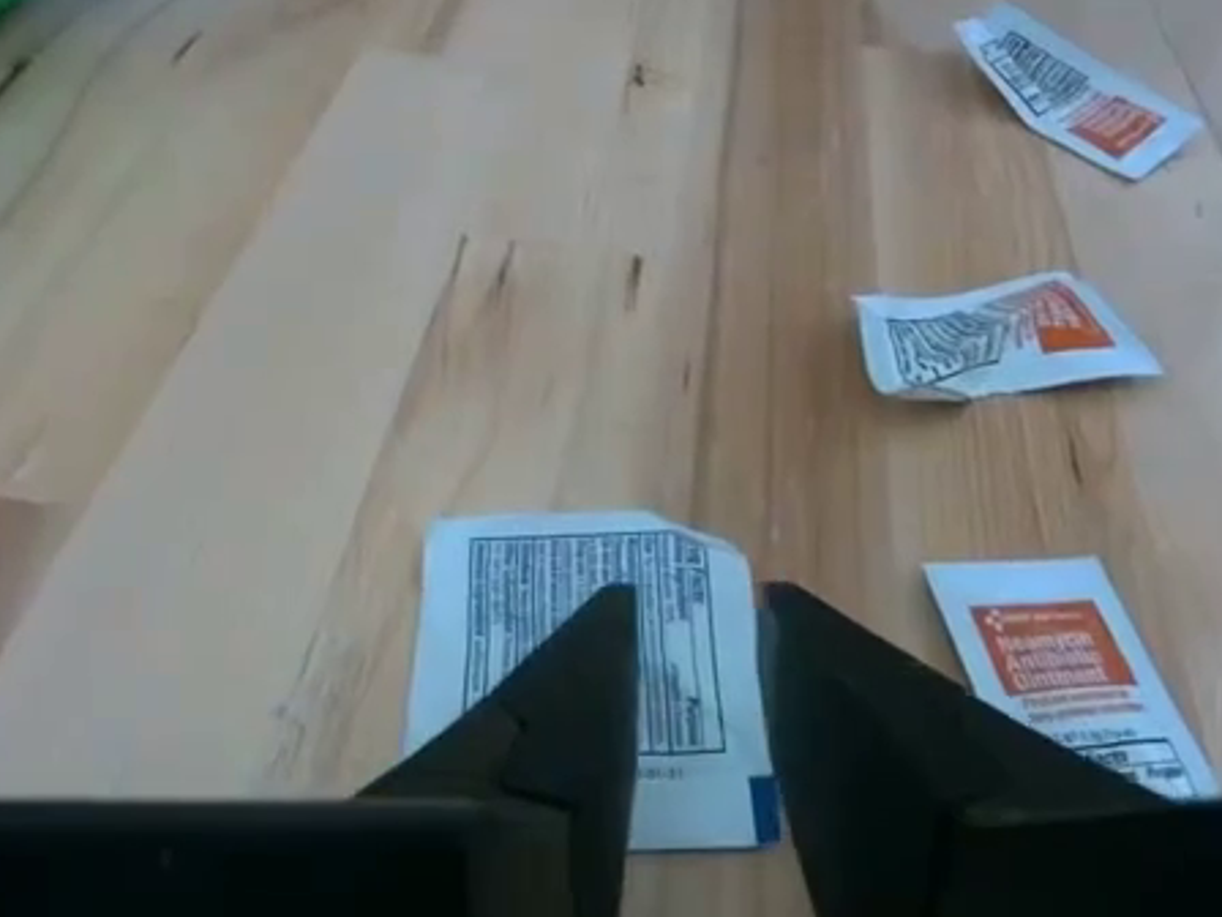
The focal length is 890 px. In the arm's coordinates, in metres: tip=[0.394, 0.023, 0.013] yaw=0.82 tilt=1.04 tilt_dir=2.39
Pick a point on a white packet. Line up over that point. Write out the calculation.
White packet: pixel (680, 645)
Spot straight below the gripper: (695, 707)
Error right in the image ≈ -0.002 m
Error up in the image ≈ 0.009 m
Image right, in the arm's axes = (cos(yaw), sin(yaw)) = (cos(0.82), sin(0.82)) = (0.682, 0.731)
Image up, in the arm's axes = (-sin(yaw), cos(yaw)) = (-0.731, 0.682)
Move = error right × image right + error up × image up = -0.002 × (0.682, 0.731) + 0.009 × (-0.731, 0.682) = (-0.008, 0.005) m
Goal = tip + move = (0.394, 0.023) + (-0.008, 0.005) = (0.386, 0.028) m
Length of the move = √((-0.008)² + 0.005²) = 0.009 m
Lined up before moving (within 0.02 m)? 0.009 < 0.02, so yes
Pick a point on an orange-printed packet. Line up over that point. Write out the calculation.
Orange-printed packet: pixel (1046, 661)
Spot straight below the gripper: (695, 707)
Error right in the image ≈ 0.053 m
Error up in the image ≈ 0.007 m
Image right, in the arm's axes = (cos(yaw), sin(yaw)) = (cos(0.82), sin(0.82)) = (0.682, 0.731)
Image up, in the arm's axes = (-sin(yaw), cos(yaw)) = (-0.731, 0.682)
Move = error right × image right + error up × image up = 0.053 × (0.682, 0.731) + 0.007 × (-0.731, 0.682) = (0.031, 0.044) m
Goal = tip + move = (0.394, 0.023) + (0.031, 0.044) = (0.425, 0.067) m
Length of the move = √(0.031² + 0.044²) = 0.054 m
Lined up before moving (within 0.02 m)? 0.054 ≥ 0.02, so no
